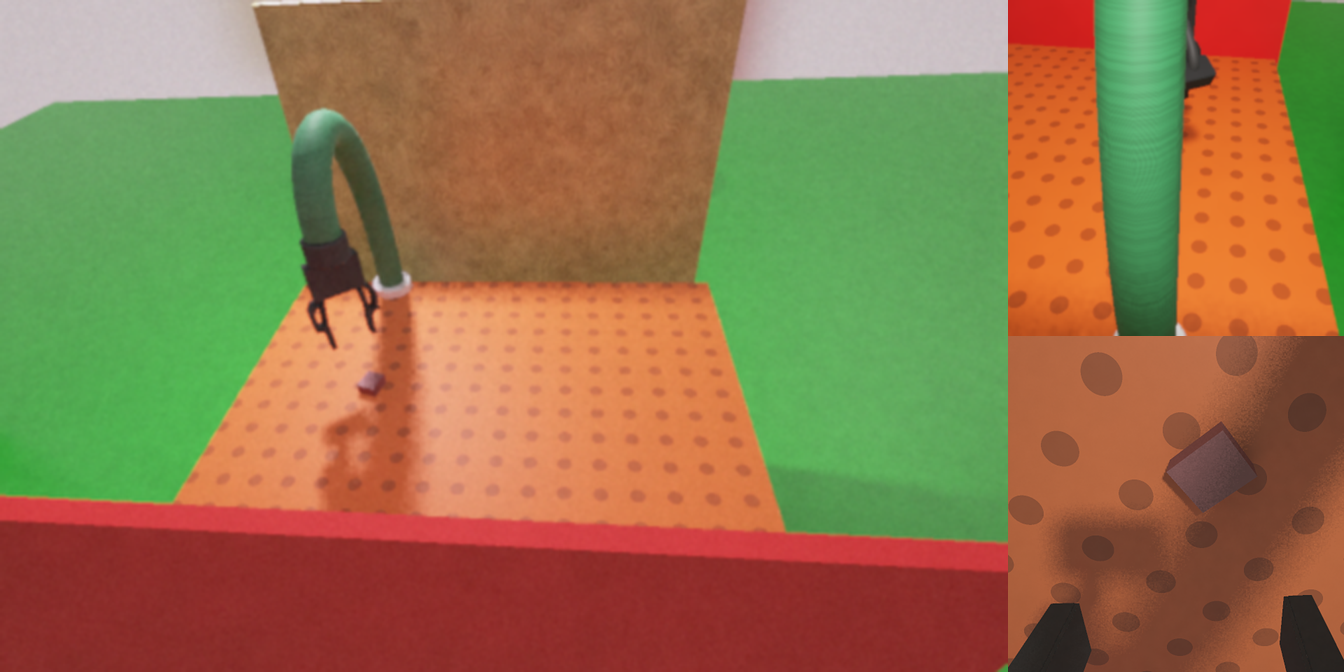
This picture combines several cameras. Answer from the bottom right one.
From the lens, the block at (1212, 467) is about 7.9 inches away.
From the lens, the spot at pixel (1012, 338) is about 7.7 inches away.
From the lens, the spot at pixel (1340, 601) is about 10.6 inches away.
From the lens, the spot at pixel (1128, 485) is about 9.2 inches away.
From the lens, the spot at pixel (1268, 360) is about 7.4 inches away.
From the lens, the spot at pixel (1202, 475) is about 8.0 inches away.
